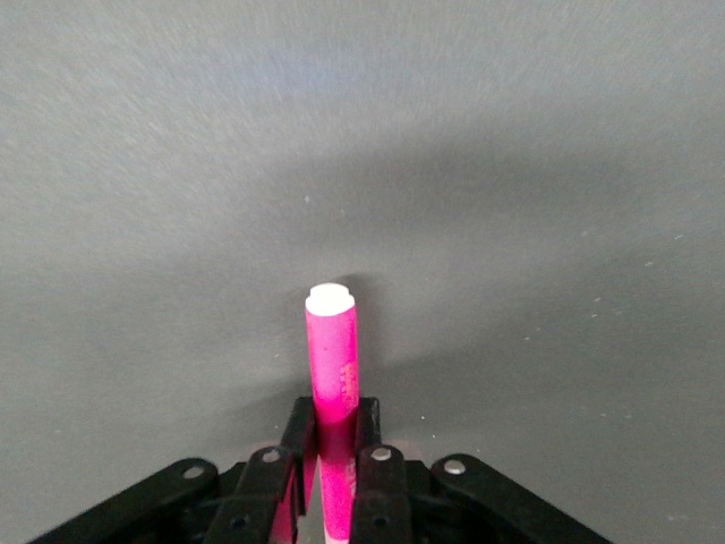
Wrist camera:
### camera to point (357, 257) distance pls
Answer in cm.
14.8 cm.

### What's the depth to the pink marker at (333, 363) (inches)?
5.3 in.

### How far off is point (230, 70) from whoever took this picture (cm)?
12.9 cm.

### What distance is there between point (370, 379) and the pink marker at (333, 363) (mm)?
33 mm.

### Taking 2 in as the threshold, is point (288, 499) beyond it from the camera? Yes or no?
Yes.

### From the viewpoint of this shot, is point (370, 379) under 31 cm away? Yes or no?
Yes.

